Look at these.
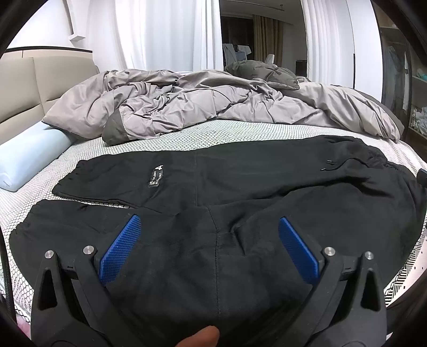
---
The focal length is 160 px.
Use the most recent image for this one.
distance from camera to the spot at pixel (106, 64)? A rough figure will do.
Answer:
43 inches
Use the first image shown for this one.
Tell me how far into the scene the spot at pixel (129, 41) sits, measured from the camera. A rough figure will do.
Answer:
41 inches
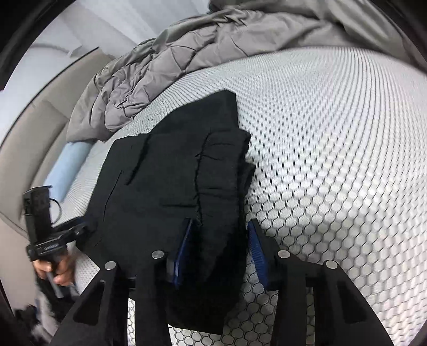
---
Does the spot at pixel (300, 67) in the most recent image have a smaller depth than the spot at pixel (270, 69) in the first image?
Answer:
yes
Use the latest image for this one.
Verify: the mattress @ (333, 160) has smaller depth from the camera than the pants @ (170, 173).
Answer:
yes
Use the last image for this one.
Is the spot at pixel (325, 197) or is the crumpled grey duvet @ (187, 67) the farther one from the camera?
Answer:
the crumpled grey duvet @ (187, 67)
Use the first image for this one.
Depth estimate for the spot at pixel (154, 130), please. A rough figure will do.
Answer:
19 inches
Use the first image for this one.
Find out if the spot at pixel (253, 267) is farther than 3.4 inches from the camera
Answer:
yes
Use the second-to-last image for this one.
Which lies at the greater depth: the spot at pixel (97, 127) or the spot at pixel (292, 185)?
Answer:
the spot at pixel (97, 127)
